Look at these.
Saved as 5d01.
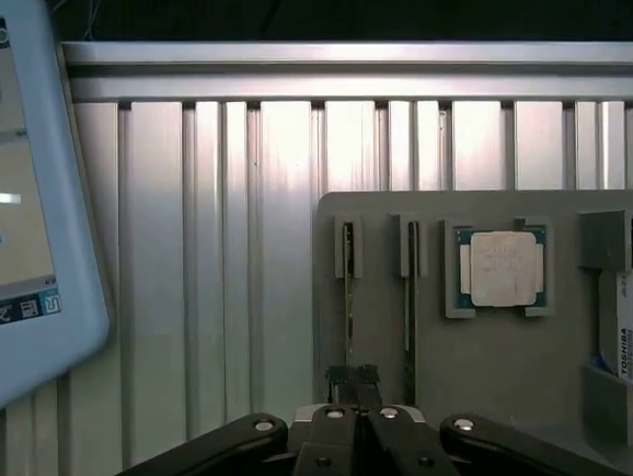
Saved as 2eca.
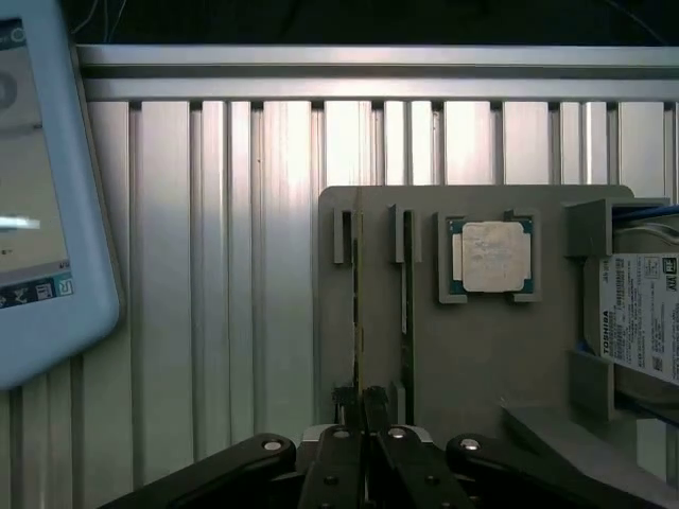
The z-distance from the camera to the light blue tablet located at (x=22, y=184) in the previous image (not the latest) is 9 inches.
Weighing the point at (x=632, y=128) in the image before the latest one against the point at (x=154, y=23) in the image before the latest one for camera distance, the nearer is the point at (x=632, y=128) in the image before the latest one.
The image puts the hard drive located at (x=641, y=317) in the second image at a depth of 8 inches.
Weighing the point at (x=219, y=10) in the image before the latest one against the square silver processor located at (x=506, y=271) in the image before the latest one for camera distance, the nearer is the square silver processor located at (x=506, y=271) in the image before the latest one.
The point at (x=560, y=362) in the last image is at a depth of 11 inches.
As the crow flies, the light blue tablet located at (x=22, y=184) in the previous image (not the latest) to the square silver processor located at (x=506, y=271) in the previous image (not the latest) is 11 inches.
